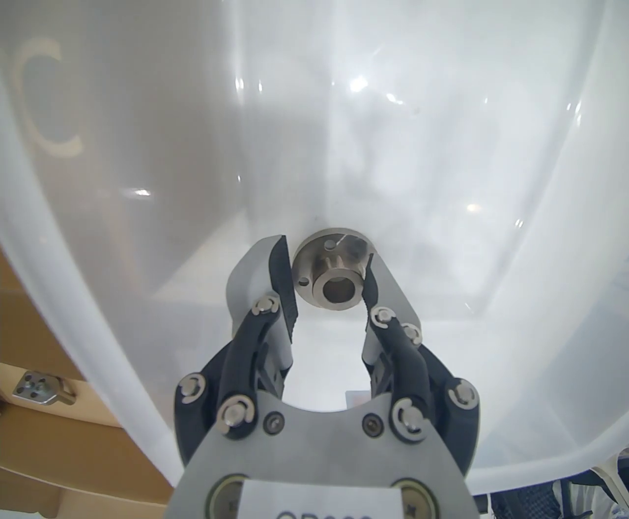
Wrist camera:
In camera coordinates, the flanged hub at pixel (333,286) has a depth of one hundred thirty-six millimetres.
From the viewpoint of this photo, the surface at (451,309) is one hundred sixty-seven millimetres away.
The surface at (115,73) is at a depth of ninety-five millimetres.
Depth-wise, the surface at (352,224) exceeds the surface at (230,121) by twenty-six millimetres.
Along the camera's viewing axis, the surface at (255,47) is ninety-two millimetres out.
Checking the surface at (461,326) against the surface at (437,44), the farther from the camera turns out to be the surface at (461,326).
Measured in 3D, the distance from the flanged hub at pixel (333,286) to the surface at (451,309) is ninety-six millimetres.
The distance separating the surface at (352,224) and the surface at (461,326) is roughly one hundred twenty-two millimetres.
